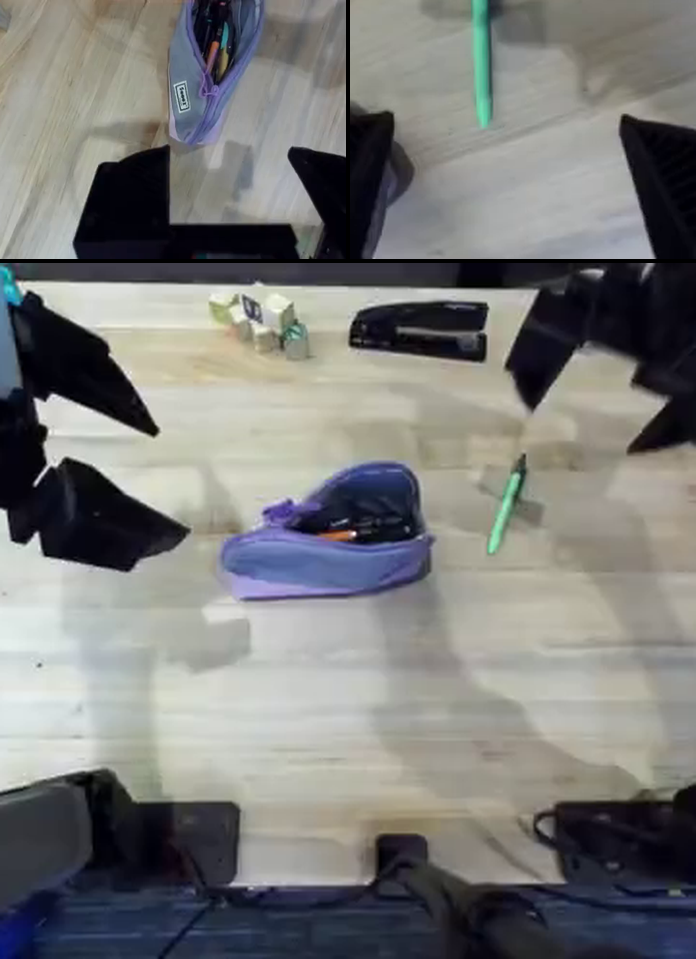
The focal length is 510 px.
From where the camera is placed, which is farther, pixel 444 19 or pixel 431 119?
pixel 431 119

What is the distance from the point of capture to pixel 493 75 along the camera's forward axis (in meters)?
0.350

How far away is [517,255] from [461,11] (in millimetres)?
207

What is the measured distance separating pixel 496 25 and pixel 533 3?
2.9 centimetres

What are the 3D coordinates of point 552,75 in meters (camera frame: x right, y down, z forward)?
(0.020, -0.037, 0.348)

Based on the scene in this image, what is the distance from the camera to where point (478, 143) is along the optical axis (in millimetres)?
376

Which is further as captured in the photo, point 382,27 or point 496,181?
point 496,181

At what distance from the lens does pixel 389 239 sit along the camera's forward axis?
0.424 meters

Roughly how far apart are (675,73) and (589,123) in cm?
6.8

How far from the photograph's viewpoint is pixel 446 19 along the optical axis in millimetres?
332

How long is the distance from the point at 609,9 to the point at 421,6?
0.123 meters

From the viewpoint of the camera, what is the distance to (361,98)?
0.363m

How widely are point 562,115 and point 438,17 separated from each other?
0.110m

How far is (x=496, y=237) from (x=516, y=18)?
0.183 meters

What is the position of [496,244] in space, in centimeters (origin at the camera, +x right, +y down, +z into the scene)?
(-2.2, 9.2, 42.0)

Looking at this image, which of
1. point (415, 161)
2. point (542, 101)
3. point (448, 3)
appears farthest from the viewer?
point (415, 161)

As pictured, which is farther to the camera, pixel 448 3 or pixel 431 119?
pixel 431 119

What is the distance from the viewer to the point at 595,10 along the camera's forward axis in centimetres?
32.5

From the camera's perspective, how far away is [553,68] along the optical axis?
0.345 metres

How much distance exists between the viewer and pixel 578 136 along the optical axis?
14.53 inches

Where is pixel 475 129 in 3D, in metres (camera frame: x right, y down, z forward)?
(-0.035, 0.000, 0.371)

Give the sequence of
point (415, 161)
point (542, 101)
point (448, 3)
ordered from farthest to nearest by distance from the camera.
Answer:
point (415, 161), point (542, 101), point (448, 3)

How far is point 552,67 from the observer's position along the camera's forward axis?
34.5 centimetres
